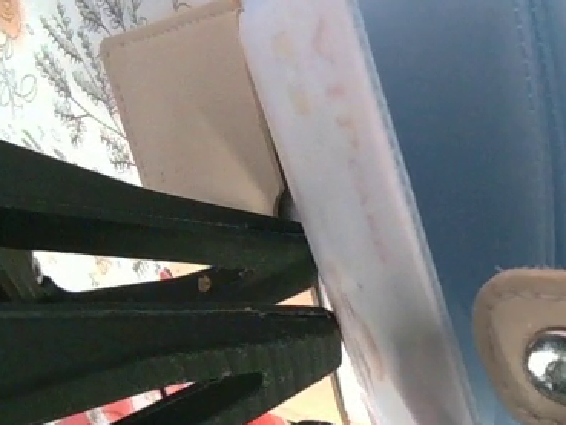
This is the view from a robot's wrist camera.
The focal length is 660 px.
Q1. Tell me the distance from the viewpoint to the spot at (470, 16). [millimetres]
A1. approximately 76 millimetres

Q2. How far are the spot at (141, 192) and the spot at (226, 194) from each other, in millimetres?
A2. approximately 29 millimetres

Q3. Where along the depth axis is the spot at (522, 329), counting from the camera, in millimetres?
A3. approximately 70 millimetres

